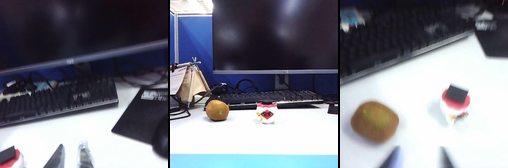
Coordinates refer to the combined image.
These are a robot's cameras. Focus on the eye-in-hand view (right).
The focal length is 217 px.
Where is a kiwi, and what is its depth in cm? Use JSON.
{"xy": [374, 121], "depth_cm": 31.8}
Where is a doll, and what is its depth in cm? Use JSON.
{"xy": [456, 102], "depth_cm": 36.8}
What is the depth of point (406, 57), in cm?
48.7
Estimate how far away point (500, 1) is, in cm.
79.1
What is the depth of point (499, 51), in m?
0.613
